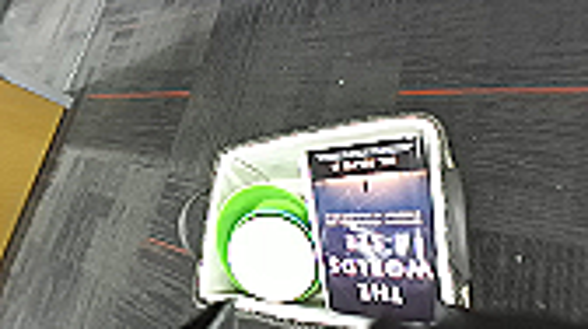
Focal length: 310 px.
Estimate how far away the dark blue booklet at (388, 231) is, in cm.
42.6
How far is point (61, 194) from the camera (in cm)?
113.9
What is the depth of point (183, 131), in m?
0.91
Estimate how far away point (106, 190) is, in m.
1.01
